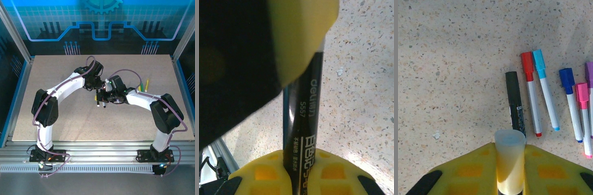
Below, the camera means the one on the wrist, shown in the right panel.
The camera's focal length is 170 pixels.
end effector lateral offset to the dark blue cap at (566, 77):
right: 70 millimeters
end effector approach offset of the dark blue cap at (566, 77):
128 millimeters
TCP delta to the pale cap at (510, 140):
left: 0 millimeters, then up: 13 millimeters, then back: 3 millimeters
